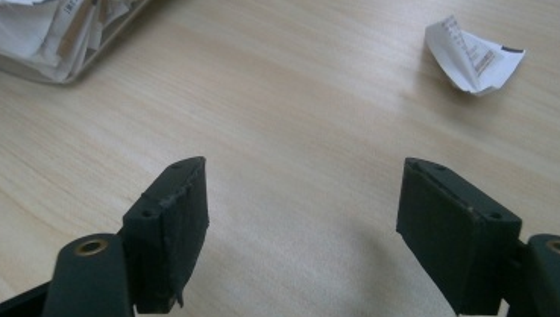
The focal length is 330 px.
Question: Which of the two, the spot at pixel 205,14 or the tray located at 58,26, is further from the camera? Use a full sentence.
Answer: Of the pair the spot at pixel 205,14 and the tray located at 58,26, the one farther out is the spot at pixel 205,14.

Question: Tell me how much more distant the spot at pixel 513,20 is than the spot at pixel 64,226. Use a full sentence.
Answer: The distance from the camera to the spot at pixel 513,20 minus the distance to the spot at pixel 64,226 comes out to 79 millimeters.

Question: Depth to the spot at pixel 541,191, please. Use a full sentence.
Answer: The distance between the lens and the spot at pixel 541,191 is 133 millimeters.

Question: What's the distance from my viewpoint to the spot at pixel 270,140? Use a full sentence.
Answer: The spot at pixel 270,140 lies at roughly 141 millimeters from the camera.

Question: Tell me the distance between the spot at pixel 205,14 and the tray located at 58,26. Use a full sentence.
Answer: A string stretched from the spot at pixel 205,14 to the tray located at 58,26 would measure 77 millimeters.

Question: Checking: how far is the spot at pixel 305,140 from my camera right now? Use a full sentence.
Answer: From the viewpoint of this photo, the spot at pixel 305,140 is 141 millimeters away.

